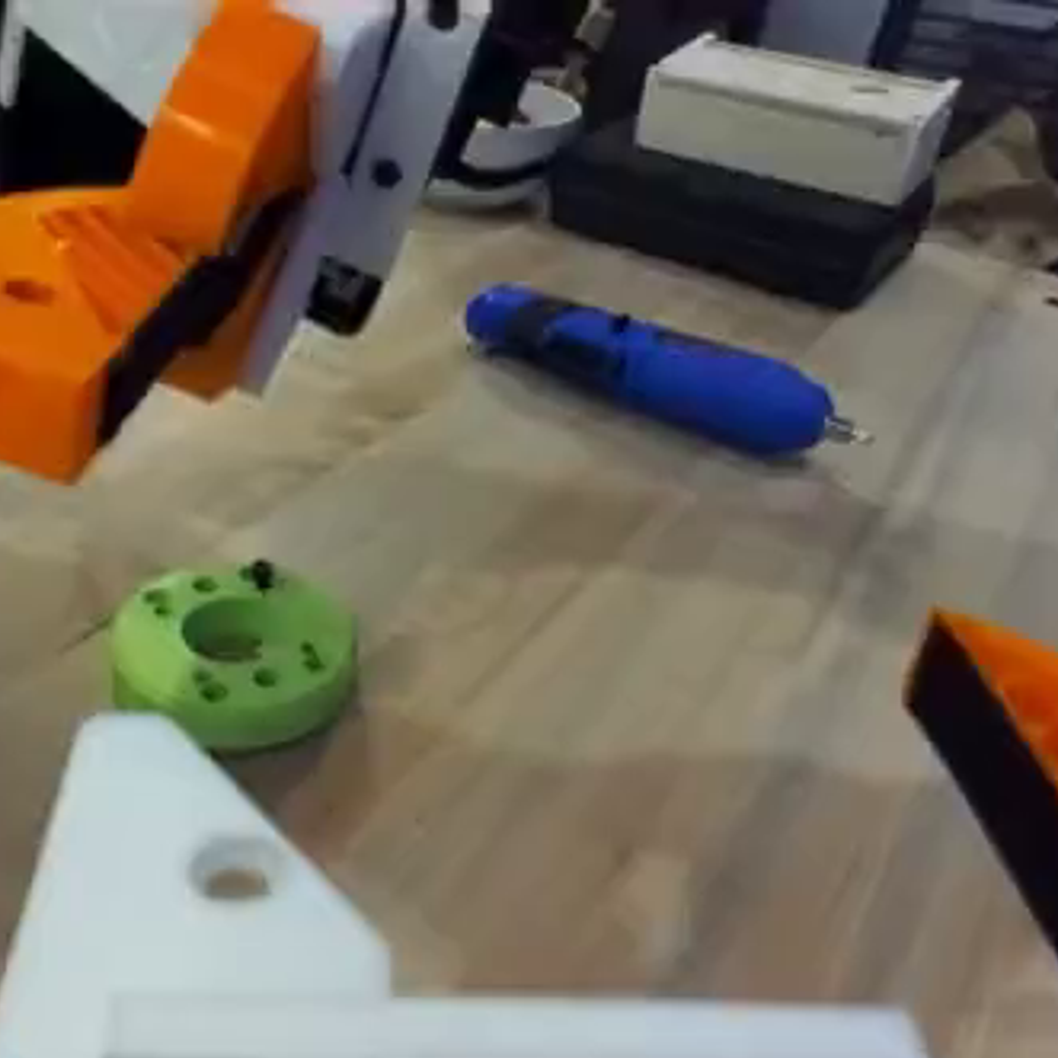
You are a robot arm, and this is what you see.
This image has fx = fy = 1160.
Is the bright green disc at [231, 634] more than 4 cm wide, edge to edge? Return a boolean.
True
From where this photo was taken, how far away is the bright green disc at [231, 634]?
Roughly 0.435 m.
